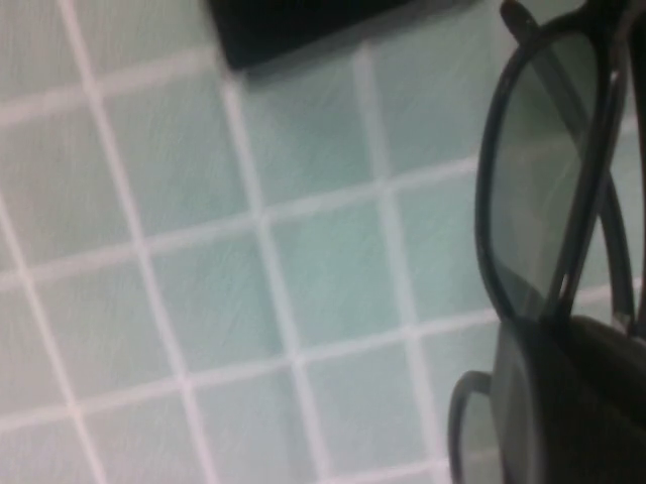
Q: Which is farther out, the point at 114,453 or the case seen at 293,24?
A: The point at 114,453.
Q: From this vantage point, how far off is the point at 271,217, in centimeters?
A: 18.8 centimeters.
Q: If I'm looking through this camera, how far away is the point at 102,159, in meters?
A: 0.186 meters.
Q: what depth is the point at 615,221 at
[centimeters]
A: 18.2 centimeters.
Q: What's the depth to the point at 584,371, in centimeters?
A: 9.3 centimeters.
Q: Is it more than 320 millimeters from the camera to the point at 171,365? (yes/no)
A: No.
